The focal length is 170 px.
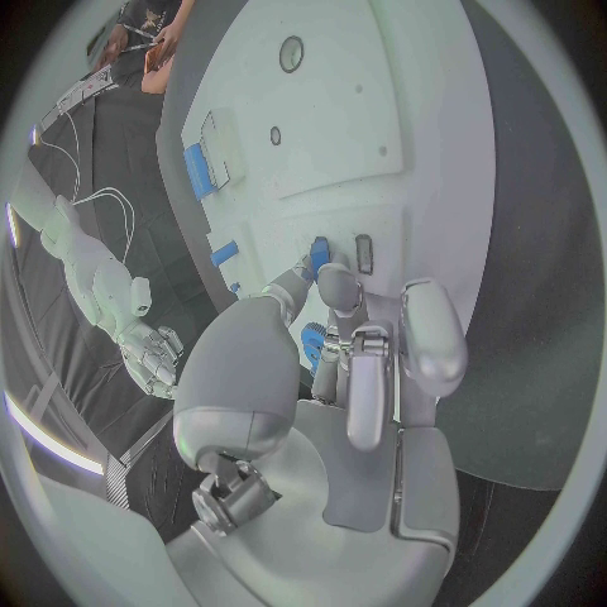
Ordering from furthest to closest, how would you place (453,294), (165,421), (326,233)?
(165,421)
(326,233)
(453,294)

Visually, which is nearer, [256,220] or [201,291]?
[256,220]

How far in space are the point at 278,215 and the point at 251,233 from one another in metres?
0.063

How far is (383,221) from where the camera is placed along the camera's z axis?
91mm

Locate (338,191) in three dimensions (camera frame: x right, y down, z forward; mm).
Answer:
(22, -64, 106)

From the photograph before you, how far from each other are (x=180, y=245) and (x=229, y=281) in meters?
0.849

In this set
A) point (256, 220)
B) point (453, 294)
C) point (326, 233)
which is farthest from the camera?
point (256, 220)

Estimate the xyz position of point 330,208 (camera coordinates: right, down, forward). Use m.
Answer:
(0.018, -0.058, 0.116)

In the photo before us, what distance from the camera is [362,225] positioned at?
10.2 cm

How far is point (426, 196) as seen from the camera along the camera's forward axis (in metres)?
0.072

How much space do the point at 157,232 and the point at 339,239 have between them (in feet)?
3.489

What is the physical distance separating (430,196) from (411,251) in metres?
0.030

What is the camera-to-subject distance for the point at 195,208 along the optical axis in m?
0.317

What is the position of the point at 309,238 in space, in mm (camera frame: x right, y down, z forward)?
(3, -46, 138)

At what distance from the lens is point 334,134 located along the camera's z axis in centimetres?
8.1

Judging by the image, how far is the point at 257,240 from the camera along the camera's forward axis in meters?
0.198

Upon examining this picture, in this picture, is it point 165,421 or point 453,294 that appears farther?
point 165,421

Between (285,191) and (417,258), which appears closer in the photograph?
(417,258)

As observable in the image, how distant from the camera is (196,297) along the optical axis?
1023 mm

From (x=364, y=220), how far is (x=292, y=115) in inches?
3.08

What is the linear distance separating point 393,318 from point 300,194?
0.360 feet

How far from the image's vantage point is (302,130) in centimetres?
9.1

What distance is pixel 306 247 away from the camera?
14.6cm
